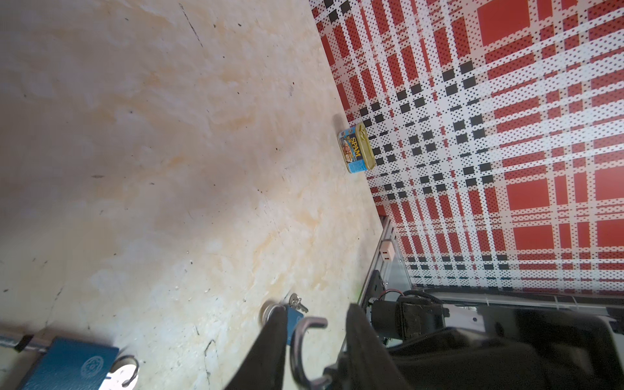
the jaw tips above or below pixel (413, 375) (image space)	above
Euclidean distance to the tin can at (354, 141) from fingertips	0.42m
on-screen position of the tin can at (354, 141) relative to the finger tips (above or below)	above
